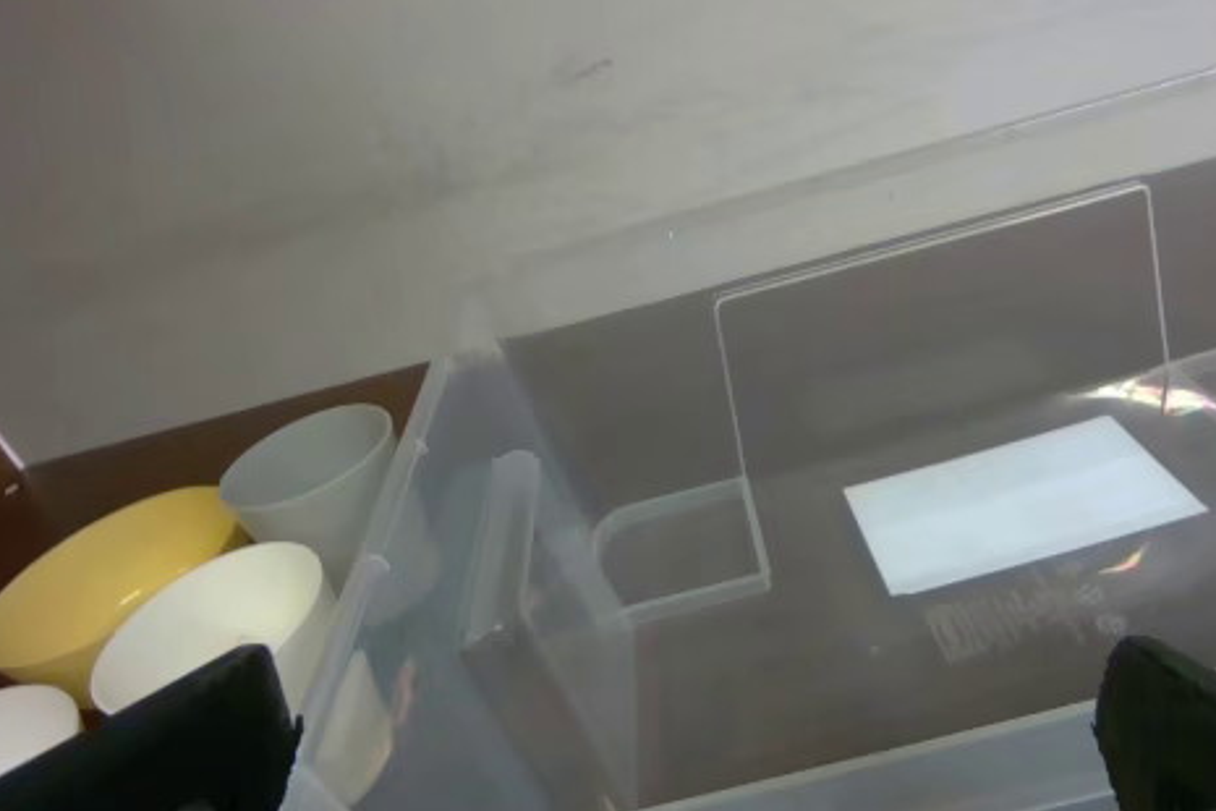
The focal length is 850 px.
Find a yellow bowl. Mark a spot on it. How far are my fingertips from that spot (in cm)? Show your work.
Where the fingertips would meet: at (695, 687), depth ≈ 9.5 cm
Yellow bowl: at (69, 597), depth ≈ 41.9 cm
Ahead = object depth - fingertip depth = 41.9 - 9.5 = 32.4 cm
Right of the fingertips ≈ -31.6 cm
Down from the fingertips ≈ 7.1 cm
Distance = sqrt(ahead^2 + right^2 + down^2) = sqrt(32.4^2 + (-31.6)^2 + 7.1^2) = 45.8 cm
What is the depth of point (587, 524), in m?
0.387
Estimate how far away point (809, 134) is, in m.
0.581
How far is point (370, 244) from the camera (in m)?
0.598
